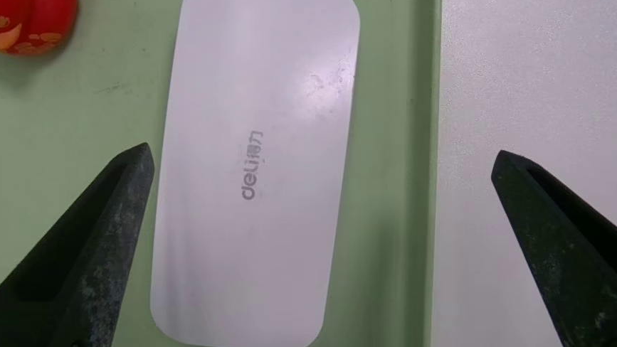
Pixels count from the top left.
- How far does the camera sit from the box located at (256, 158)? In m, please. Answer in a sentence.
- The box located at (256, 158) has a depth from the camera of 0.150m.
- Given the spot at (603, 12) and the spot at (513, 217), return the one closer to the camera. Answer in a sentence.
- The nearer to the camera, of the spot at (603, 12) and the spot at (513, 217), is the spot at (513, 217).
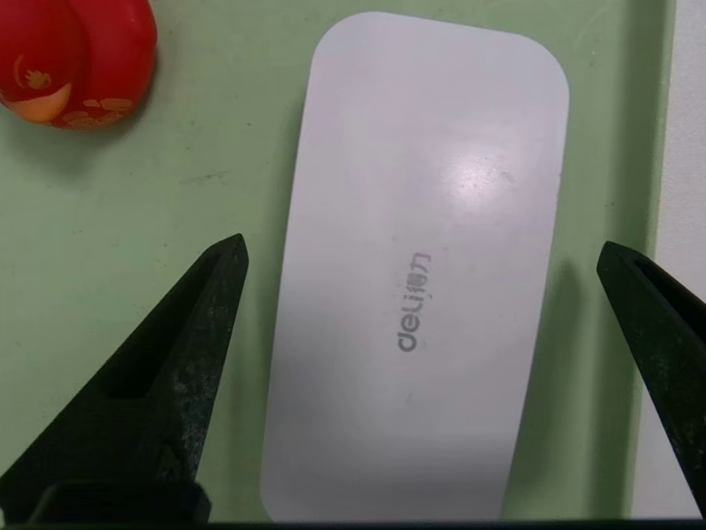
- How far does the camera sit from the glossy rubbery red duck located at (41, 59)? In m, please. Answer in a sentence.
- The glossy rubbery red duck located at (41, 59) has a depth from the camera of 0.101m.
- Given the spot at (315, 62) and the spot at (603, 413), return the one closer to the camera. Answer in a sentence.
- The nearer to the camera, of the spot at (315, 62) and the spot at (603, 413), is the spot at (315, 62).
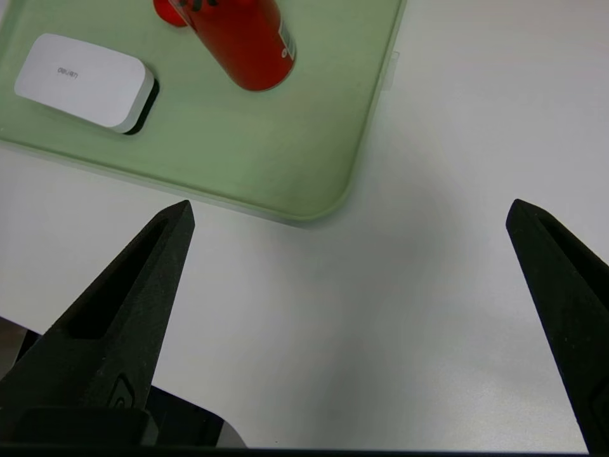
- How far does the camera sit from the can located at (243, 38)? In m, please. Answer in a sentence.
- The can located at (243, 38) has a depth from the camera of 0.258m.
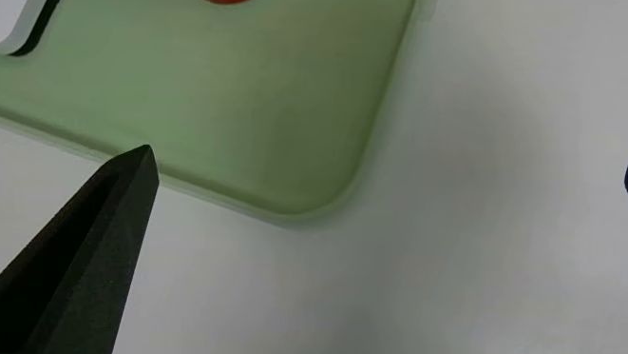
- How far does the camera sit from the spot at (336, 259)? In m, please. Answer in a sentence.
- The spot at (336, 259) has a depth from the camera of 0.276m.
